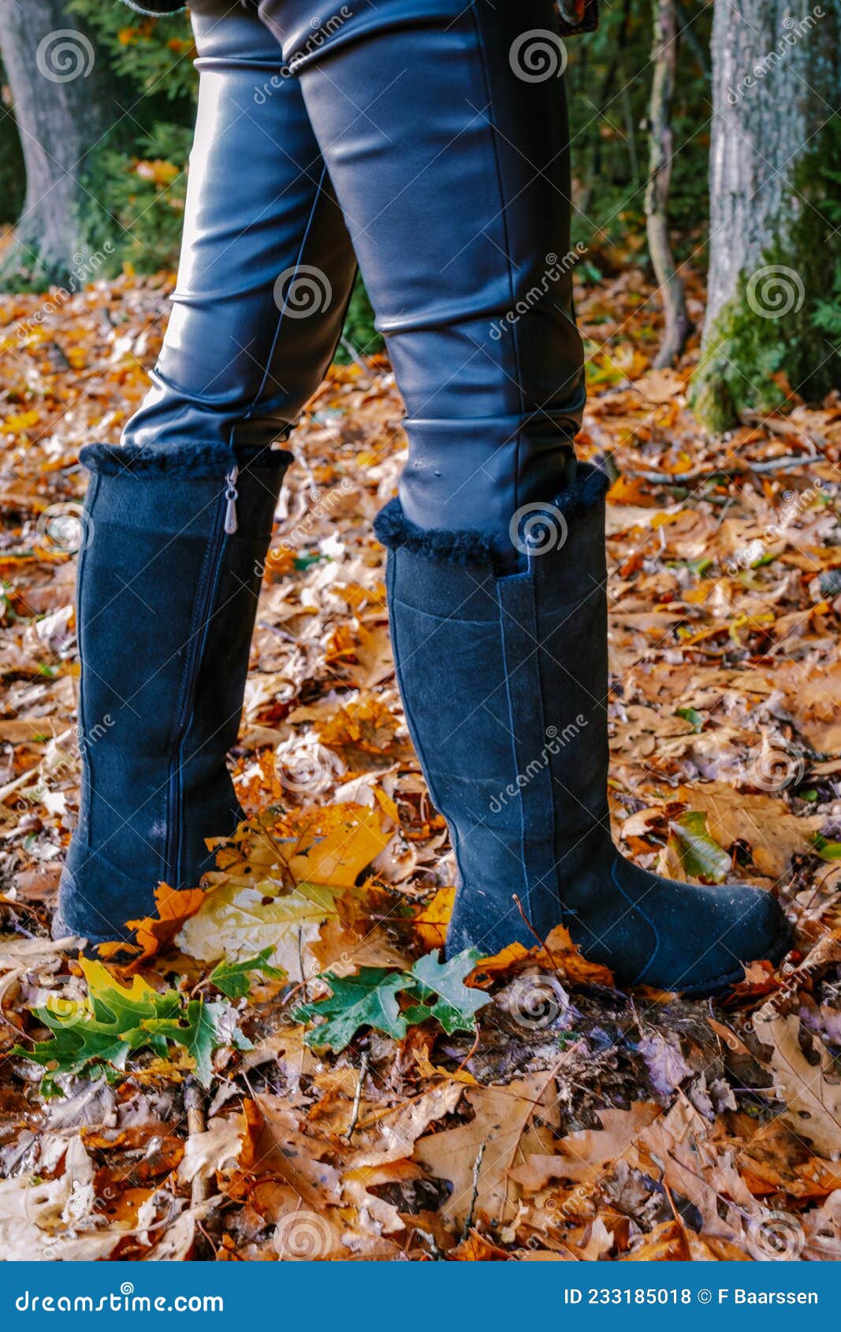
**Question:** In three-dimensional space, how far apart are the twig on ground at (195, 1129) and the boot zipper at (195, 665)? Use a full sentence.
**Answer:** The direct distance between the twig on ground at (195, 1129) and the boot zipper at (195, 665) works out to 0.335 m.

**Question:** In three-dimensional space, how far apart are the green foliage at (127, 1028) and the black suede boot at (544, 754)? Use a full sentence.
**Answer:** The direct distance between the green foliage at (127, 1028) and the black suede boot at (544, 754) works out to 0.358 m.

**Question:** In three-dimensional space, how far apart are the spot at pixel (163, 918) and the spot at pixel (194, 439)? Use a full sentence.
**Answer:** The direct distance between the spot at pixel (163, 918) and the spot at pixel (194, 439) works out to 0.364 m.

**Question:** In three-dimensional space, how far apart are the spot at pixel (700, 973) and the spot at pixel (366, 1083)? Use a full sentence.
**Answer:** The direct distance between the spot at pixel (700, 973) and the spot at pixel (366, 1083) works out to 0.269 m.

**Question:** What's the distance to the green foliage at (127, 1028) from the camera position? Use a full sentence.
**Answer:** In this image, the depth of the green foliage at (127, 1028) is roughly 1.089 m.

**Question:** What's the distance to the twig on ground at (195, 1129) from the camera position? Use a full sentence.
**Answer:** Seen from the camera, the twig on ground at (195, 1129) lies at a depth of 1.043 m.

